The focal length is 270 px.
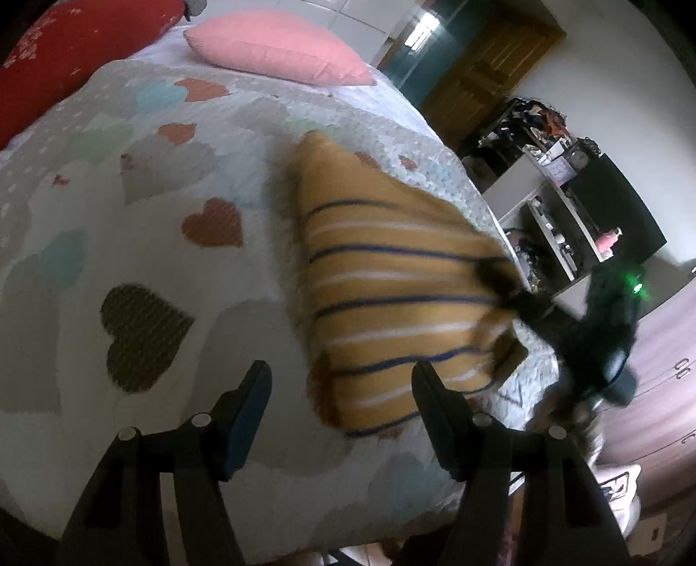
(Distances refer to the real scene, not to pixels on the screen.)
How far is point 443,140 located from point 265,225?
9.274ft

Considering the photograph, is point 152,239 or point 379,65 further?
point 379,65

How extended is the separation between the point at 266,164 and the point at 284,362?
225mm

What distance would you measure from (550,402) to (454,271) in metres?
0.144

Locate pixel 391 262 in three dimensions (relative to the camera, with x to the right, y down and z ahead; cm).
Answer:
(3.3, -1.5, 20.4)

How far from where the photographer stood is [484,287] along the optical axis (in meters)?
0.225

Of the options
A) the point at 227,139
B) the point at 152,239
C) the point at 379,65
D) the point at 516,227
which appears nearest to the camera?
the point at 152,239

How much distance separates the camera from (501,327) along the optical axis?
0.221 m

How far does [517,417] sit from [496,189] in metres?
1.773

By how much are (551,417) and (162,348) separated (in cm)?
29.5

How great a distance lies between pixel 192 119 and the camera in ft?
0.902

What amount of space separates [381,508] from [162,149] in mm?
403

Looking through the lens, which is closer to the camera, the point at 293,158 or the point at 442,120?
the point at 293,158

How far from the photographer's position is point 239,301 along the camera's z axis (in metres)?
0.190

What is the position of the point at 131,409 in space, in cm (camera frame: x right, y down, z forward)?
(-12.9, 7.4, 11.1)

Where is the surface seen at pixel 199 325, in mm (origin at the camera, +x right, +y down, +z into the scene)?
(-102, 28, 165)

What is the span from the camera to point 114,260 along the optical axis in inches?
5.96

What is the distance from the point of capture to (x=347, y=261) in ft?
0.648

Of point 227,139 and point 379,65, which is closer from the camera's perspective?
point 227,139

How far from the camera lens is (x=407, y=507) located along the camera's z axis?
0.157m

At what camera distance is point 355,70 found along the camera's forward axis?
445mm

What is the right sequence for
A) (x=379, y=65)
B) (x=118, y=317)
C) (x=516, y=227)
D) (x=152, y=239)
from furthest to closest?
(x=379, y=65)
(x=516, y=227)
(x=152, y=239)
(x=118, y=317)

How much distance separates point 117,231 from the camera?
16.2cm
